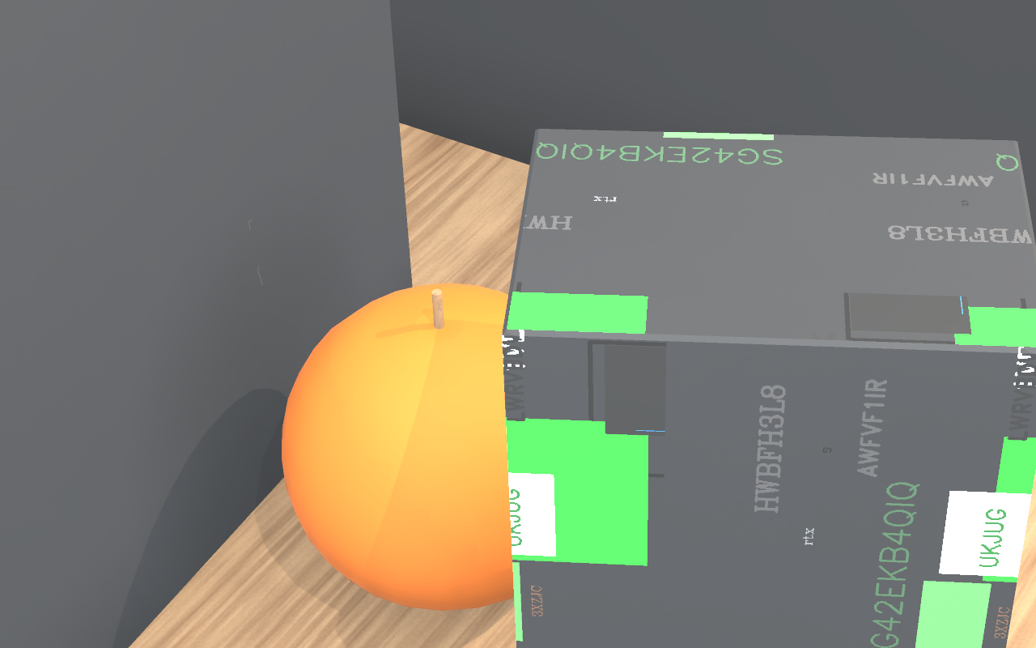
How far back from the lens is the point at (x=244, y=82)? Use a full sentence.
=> In this image, the depth of the point at (x=244, y=82) is roughly 491 millimeters.
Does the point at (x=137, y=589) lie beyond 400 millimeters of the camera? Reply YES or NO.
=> YES
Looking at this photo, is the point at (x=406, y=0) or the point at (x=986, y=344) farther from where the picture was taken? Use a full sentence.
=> Of the point at (x=406, y=0) and the point at (x=986, y=344), the camera is farther from the point at (x=406, y=0).
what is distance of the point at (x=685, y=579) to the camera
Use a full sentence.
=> The point at (x=685, y=579) appears at a camera distance of 380 millimeters.
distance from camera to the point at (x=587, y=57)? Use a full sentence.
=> The range from the camera to the point at (x=587, y=57) is 661 millimeters.
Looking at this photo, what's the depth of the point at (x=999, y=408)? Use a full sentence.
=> Measured from the camera, the point at (x=999, y=408) is 348 millimeters away.
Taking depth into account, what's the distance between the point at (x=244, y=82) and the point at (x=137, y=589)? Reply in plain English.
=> Straight-line distance, the point at (x=244, y=82) to the point at (x=137, y=589): 130 millimeters.
